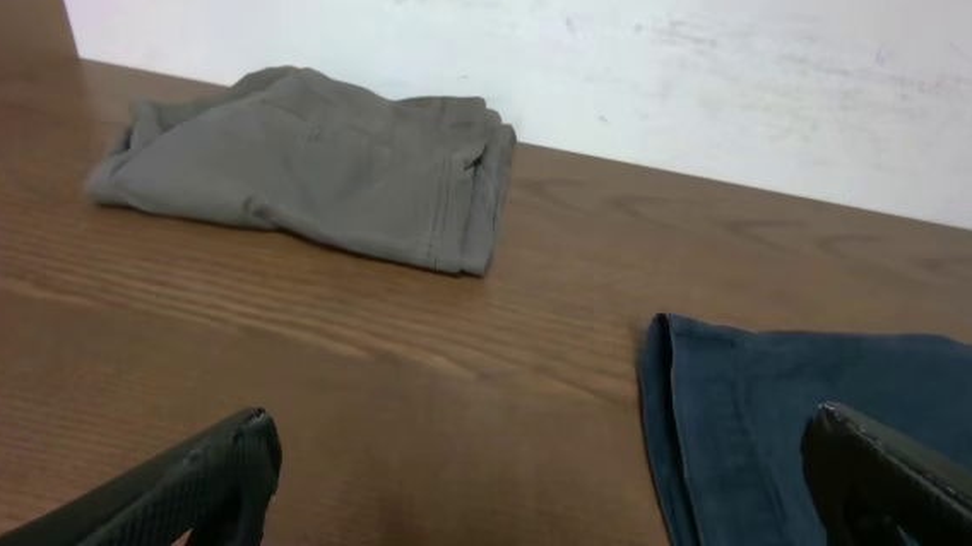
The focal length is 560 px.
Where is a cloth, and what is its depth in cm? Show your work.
Position in the image: (305, 158)
Edge pixels: (132, 119), (503, 192)
Apparent size = √((503 - 132)² + (192 - 119)²) = 378 px
Actual size ≈ 28.7 cm
Distance from the camera = focal length · actual size / apparent size = 560 · 28.7 / 378 = 42.5 cm
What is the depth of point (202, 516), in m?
0.08
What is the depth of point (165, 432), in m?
0.26
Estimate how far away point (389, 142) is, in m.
0.47
